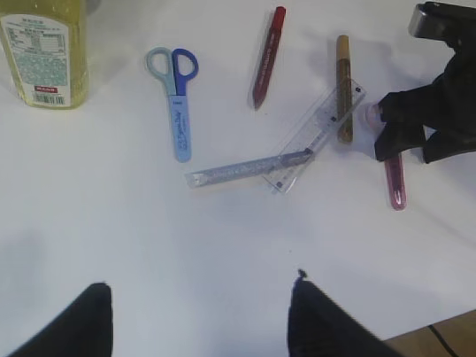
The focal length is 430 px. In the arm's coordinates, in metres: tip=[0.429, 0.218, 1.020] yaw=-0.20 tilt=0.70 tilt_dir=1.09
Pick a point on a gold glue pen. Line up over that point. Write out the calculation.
Gold glue pen: pixel (342, 89)
Going straight down, the gripper lands at: (127, 325)
Offset right in the picture ≈ 0.216 m
Offset up in the picture ≈ 0.245 m
Picture right, in the arm's axes = (cos(yaw), sin(yaw)) = (cos(-0.20), sin(-0.20)) = (0.980, -0.199)
Picture up, in the arm's axes = (-sin(yaw), cos(yaw)) = (0.199, 0.980)
Move = offset right × picture right + offset up × picture up = 0.216 × (0.980, -0.199) + 0.245 × (0.199, 0.980) = (0.260, 0.197) m
New position = tip + move = (0.429, 0.218) + (0.260, 0.197) = (0.689, 0.415) m
Distance to move = √(0.260² + 0.197²) = 0.326 m
Already lined up (within 0.02 m)? 0.326 ≥ 0.02, so no
